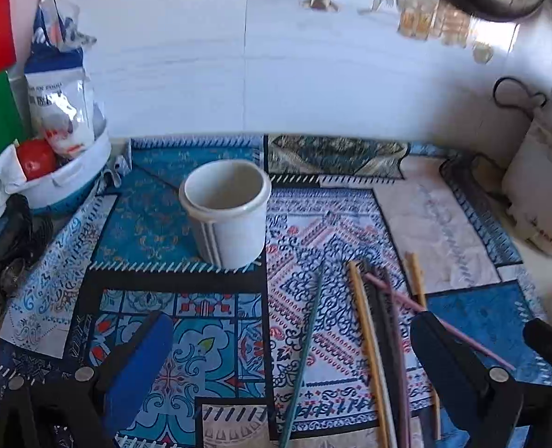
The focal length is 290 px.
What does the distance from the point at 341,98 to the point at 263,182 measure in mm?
234

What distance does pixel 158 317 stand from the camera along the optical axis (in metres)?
0.10

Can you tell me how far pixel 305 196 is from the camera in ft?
1.38

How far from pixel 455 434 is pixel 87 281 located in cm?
45.8

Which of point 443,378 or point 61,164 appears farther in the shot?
point 61,164

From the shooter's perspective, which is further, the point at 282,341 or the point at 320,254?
the point at 320,254

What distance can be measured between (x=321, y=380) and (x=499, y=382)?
0.702 ft

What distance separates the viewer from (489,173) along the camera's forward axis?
0.46m

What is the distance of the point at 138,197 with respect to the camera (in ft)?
1.33

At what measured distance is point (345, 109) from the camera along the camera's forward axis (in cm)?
42.8

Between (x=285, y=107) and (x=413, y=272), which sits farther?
(x=285, y=107)

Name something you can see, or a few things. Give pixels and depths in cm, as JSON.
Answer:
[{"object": "dark green stick", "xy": [303, 357], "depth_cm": 25.4}, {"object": "patterned mat", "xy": [180, 375], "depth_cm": 23.7}, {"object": "white cup", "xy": [229, 213], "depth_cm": 25.7}]

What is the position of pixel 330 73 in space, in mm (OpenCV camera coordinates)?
(80, -230, 385)

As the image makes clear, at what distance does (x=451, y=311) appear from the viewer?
0.29 m

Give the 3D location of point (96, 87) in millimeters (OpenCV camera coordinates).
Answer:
(-304, -229, 368)

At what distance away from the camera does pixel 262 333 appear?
0.28 m

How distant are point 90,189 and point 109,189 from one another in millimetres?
62

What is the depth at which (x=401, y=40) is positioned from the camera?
33.5 cm
